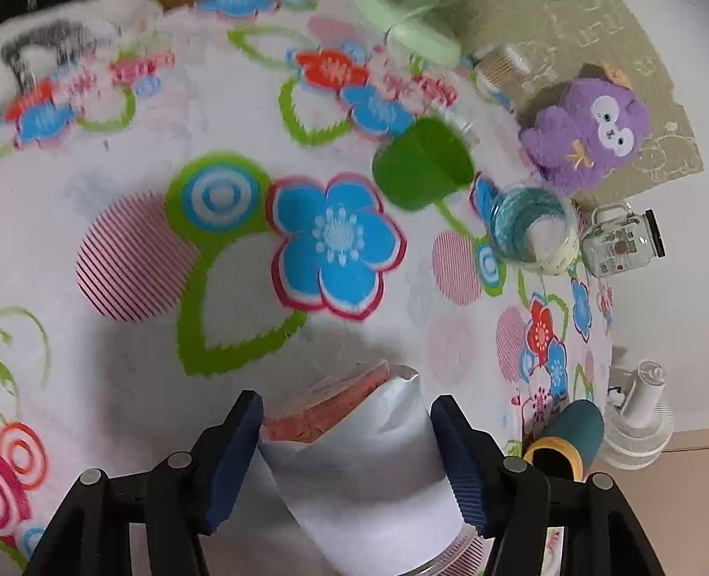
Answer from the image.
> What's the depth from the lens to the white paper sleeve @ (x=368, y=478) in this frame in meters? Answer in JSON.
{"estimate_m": 0.09}
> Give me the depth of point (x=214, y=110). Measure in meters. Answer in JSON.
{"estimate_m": 0.15}
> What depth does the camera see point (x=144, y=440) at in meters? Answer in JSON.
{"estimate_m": 0.10}
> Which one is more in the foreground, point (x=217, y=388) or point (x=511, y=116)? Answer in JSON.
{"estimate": "point (x=217, y=388)"}
